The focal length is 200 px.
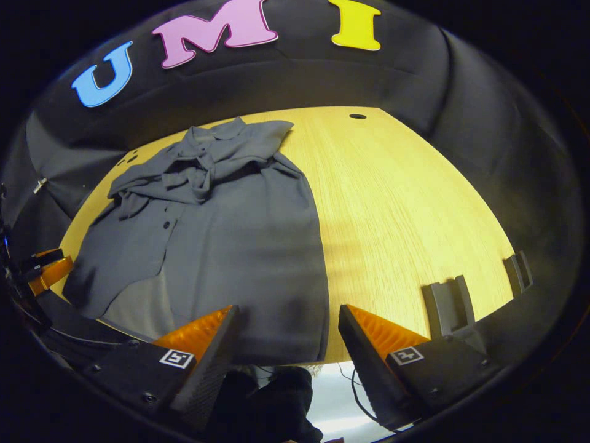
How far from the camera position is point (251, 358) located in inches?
5.66

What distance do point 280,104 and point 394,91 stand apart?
0.427 m

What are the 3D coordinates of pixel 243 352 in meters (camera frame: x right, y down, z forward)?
(-0.049, 0.144, 0.148)

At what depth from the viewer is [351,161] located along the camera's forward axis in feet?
1.116

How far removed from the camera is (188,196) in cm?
29.3

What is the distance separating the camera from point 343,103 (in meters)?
0.576

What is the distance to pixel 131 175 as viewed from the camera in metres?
0.303

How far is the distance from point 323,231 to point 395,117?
0.690 m

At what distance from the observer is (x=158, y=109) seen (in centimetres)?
46.4

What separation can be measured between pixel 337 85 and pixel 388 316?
70.8 centimetres

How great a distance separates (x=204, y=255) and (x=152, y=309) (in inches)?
4.48

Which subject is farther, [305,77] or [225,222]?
[305,77]

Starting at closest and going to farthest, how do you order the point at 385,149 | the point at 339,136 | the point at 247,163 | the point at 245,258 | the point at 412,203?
1. the point at 245,258
2. the point at 412,203
3. the point at 247,163
4. the point at 385,149
5. the point at 339,136

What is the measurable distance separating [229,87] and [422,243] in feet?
2.240

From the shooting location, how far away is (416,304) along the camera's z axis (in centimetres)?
16.6

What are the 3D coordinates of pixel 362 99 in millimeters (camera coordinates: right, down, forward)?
(247, -497, 555)

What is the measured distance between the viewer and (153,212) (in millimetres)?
294

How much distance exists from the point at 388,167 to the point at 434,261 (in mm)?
209

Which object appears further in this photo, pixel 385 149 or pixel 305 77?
pixel 305 77

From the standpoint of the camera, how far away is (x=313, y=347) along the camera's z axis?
0.489 feet

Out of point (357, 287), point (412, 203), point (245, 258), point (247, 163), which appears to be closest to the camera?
point (357, 287)

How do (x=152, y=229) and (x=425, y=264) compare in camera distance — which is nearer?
(x=425, y=264)

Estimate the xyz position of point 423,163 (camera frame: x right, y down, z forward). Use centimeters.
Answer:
(26.2, -13.4, 32.5)
